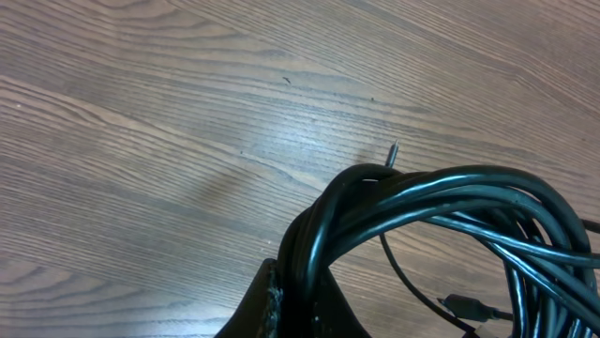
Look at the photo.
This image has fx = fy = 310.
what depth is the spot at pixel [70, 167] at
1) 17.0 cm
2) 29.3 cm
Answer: 2)
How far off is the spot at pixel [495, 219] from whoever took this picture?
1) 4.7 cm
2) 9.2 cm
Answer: 2)
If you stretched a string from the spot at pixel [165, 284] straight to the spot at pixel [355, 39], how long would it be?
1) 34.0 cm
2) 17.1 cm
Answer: 1)
